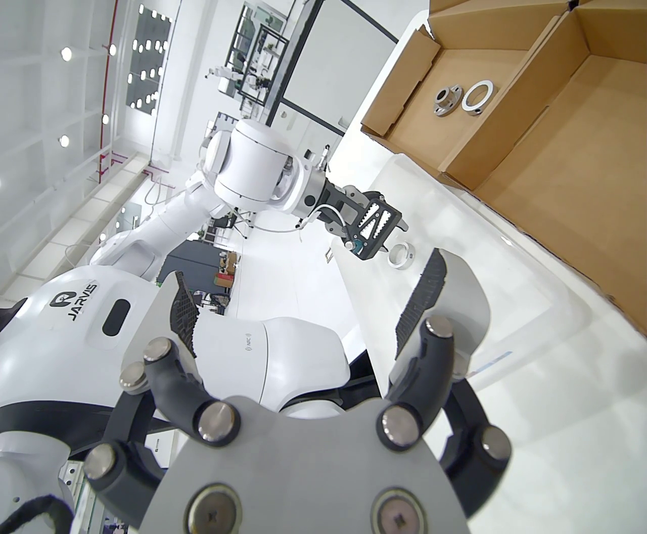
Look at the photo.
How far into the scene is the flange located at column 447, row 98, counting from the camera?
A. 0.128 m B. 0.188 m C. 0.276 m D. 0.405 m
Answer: D
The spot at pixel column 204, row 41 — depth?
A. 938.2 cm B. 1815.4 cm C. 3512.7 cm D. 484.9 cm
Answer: D
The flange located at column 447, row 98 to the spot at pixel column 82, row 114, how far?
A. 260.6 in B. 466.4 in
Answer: A
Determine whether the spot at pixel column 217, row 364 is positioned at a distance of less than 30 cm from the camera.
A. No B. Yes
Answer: A
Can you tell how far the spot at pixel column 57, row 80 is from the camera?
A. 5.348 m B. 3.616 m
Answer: B
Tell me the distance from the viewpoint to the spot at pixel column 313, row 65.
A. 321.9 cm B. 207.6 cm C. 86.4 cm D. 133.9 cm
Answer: C
